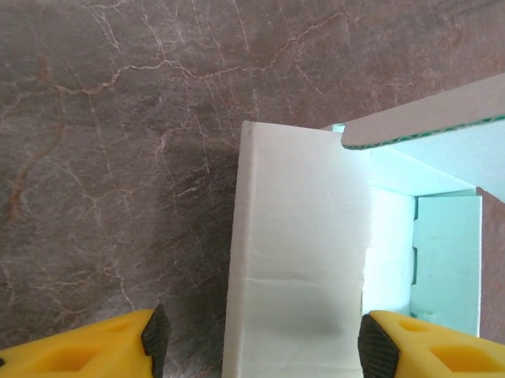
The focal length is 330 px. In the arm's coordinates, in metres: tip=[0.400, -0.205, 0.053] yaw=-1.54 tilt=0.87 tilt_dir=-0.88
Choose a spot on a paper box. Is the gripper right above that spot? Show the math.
Paper box: at (356, 222)
Going straight down, the gripper lands at: (263, 325)
Offset right in the picture ≈ 0.026 m
Offset up in the picture ≈ 0.028 m
Picture right, in the arm's axes = (cos(yaw), sin(yaw)) = (cos(-1.54), sin(-1.54)) = (0.031, -1.000)
Picture up, in the arm's axes = (-sin(yaw), cos(yaw)) = (1.000, 0.031)
Move = offset right · picture right + offset up · picture up = 0.026 · (0.031, -1.000) + 0.028 · (1.000, 0.031) = (0.029, -0.025) m
New position = tip + move = (0.400, -0.205) + (0.029, -0.025) = (0.429, -0.230) m
Length of the move = √(0.029² + (-0.025)²) = 0.038 m
Lined up (within 0.02 m)? 0.038 ≥ 0.02, so no
